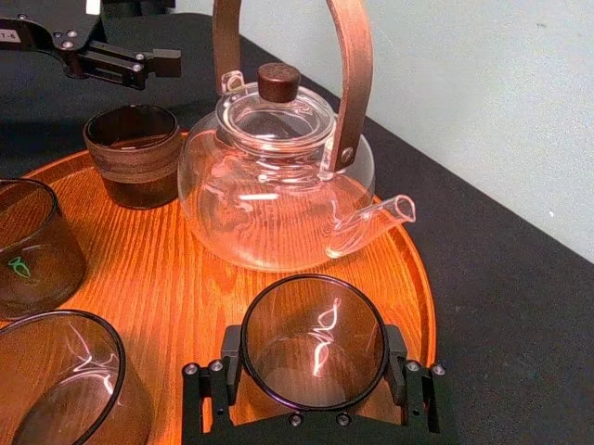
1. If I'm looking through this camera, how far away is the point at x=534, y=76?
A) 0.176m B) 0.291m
B
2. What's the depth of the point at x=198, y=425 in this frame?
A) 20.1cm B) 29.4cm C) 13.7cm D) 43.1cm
C
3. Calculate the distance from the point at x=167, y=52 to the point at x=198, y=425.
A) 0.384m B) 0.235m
B
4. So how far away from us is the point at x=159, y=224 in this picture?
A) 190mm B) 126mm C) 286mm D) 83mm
C
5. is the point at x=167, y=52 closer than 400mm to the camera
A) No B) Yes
B
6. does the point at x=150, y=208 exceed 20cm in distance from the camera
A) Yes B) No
A
